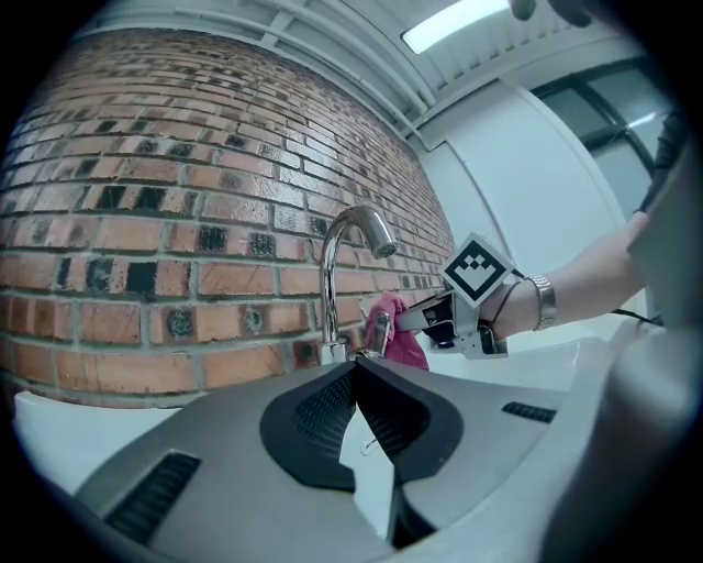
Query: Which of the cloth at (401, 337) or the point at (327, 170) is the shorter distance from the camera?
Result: The cloth at (401, 337)
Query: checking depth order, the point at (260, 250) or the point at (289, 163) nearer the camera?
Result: The point at (260, 250)
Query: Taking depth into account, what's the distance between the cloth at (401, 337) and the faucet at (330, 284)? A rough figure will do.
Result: 14 centimeters
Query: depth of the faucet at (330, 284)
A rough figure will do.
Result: 23 centimeters
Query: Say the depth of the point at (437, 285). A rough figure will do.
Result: 73 centimeters
